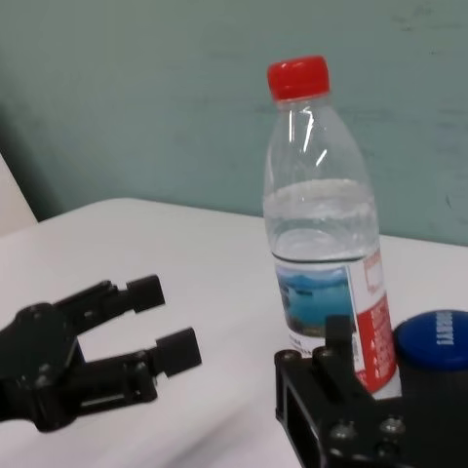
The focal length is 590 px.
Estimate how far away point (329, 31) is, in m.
0.62
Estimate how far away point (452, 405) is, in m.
0.12
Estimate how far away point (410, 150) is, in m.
0.61
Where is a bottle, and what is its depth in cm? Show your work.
Location: (319, 200)
Opposite edges: (268, 239), (376, 222)
Apparent span = √((376 − 268)² + (239 − 222)²) = 109 px
Actual span ≈ 6.0 cm
Depth = focal length × actual span / apparent span = 590 × 6.0 / 109 = 32.5 cm
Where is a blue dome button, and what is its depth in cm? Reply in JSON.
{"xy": [439, 340], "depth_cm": 38.6}
